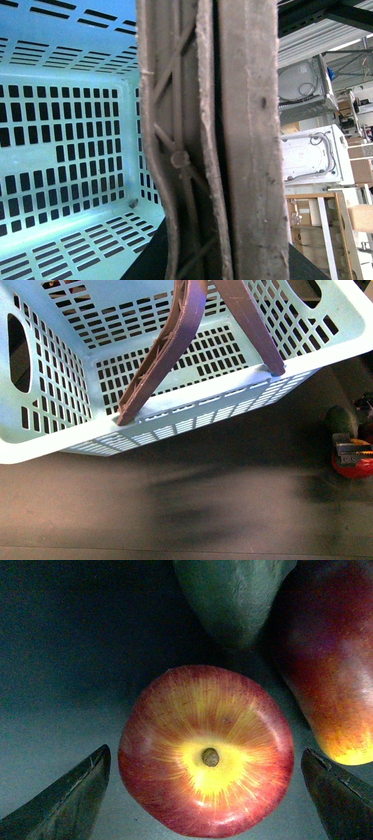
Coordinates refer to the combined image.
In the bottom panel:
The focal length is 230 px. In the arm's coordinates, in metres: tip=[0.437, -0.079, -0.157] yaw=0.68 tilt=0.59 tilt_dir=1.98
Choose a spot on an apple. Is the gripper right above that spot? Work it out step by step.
Apple: at (206, 753)
Going straight down, the gripper lands at: (204, 755)
Gap right in the picture ≈ -0.003 m
Gap up in the picture ≈ 0.004 m
Picture right, in the arm's axes = (cos(yaw), sin(yaw)) = (cos(0.68), sin(0.68)) = (0.778, 0.629)
Picture up, in the arm's axes = (-sin(yaw), cos(yaw)) = (-0.629, 0.778)
Move = gap right × picture right + gap up × picture up = -0.003 × (0.778, 0.629) + 0.004 × (-0.629, 0.778) = (-0.005, 0.001) m
New position = tip + move = (0.437, -0.079) + (-0.005, 0.001) = (0.432, -0.078) m
Distance to move = √((-0.005)² + 0.001²) = 0.005 m
Lined up (within 0.02 m)? 0.005 < 0.02, so yes
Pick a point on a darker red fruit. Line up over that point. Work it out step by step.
Darker red fruit: at (326, 665)
Going straight down, the gripper lands at: (204, 755)
Gap right in the picture ≈ 0.057 m
Gap up in the picture ≈ 0.042 m
Picture right, in the arm's axes = (cos(yaw), sin(yaw)) = (cos(0.68), sin(0.68)) = (0.778, 0.629)
Picture up, in the arm's axes = (-sin(yaw), cos(yaw)) = (-0.629, 0.778)
Move = gap right × picture right + gap up × picture up = 0.057 × (0.778, 0.629) + 0.042 × (-0.629, 0.778) = (0.018, 0.069) m
New position = tip + move = (0.437, -0.079) + (0.018, 0.069) = (0.455, -0.010) m
Distance to move = √(0.018² + 0.069²) = 0.071 m
Already lined up (within 0.02 m)? 0.071 ≥ 0.02, so no
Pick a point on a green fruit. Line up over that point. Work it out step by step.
Green fruit: at (233, 595)
Going straight down, the gripper lands at: (204, 755)
Gap right in the picture ≈ 0.011 m
Gap up in the picture ≈ 0.071 m
Picture right, in the arm's axes = (cos(yaw), sin(yaw)) = (cos(0.68), sin(0.68)) = (0.778, 0.629)
Picture up, in the arm's axes = (-sin(yaw), cos(yaw)) = (-0.629, 0.778)
Move = gap right × picture right + gap up × picture up = 0.011 × (0.778, 0.629) + 0.071 × (-0.629, 0.778) = (-0.036, 0.062) m
New position = tip + move = (0.437, -0.079) + (-0.036, 0.062) = (0.401, -0.017) m
Distance to move = √((-0.036)² + 0.062²) = 0.072 m
Already lined up (within 0.02 m)? 0.072 ≥ 0.02, so no
